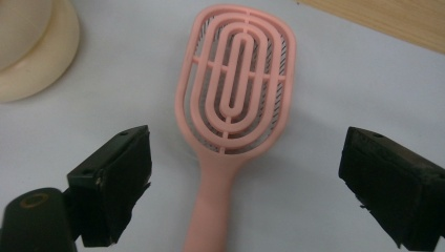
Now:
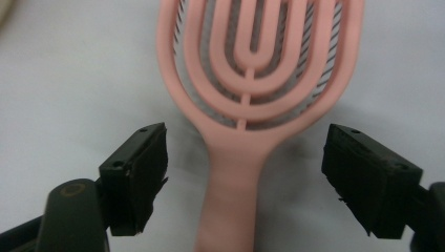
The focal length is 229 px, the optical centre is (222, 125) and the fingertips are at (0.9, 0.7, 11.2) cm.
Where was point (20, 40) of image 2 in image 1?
[72, 86]
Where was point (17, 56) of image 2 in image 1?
[68, 96]
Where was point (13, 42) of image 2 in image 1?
[66, 87]
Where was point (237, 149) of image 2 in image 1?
[218, 166]
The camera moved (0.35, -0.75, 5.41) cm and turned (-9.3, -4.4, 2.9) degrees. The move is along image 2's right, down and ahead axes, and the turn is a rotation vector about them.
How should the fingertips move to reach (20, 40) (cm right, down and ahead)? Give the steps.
Same point in image 1: (72, 86)
Lens distortion: small
Corrected for the turn = (72, 86) rotated by (9.3, 4.4, -2.9) degrees = (88, 56)
Parallax in x = 88 - 20 = 68 px
Pixels from centre = 88 - 222 = -134 px
Depth = (focal length · move right - pixels from centre · move ahead) / parallax = (229 · 0.35 - (-134) · 5.41) / 68 = (80.15 - (-724.94)) / 68 = 805.09 / 68 = 11.8 cm
Right of the camera = (x - centre x) · depth / focal length = (20 - 222) · 11.8 / 229 = -10.4 cm
Down from the camera = (y - centre y) · depth / focal length = (40 - 125) · 11.8 / 229 = -4.4 cm
Offset = (right, down, depth) - fingertips = (-10.4, -4.4, 11.8) - (0.9, 0.7, 11.2) = (-11.3, -5.1, 0.6) cm
Would the fingertips close on that exact spot? no
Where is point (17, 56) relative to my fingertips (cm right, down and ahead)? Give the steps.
Same point in image 1: (68, 96)
Lens distortion: small
Corrected for the turn = (68, 96) rotated by (9.3, 4.4, -2.9) degrees = (86, 67)
Parallax in x = 86 - 17 = 69 px
Pixels from centre = 86 - 222 = -136 px
Depth = (focal length · move right - pixels from centre · move ahead) / parallax = (229 · 0.35 - (-136) · 5.41) / 69 = (80.15 - (-735.76)) / 69 = 815.91 / 69 = 11.8 cm
Right of the camera = (x - centre x) · depth / focal length = (17 - 222) · 11.8 / 229 = -10.6 cm
Down from the camera = (y - centre y) · depth / focal length = (56 - 125) · 11.8 / 229 = -3.6 cm
Offset = (right, down, depth) - fingertips = (-10.6, -3.6, 11.8) - (0.9, 0.7, 11.2) = (-11.5, -4.3, 0.6) cm
Would the fingertips close on that exact spot? no
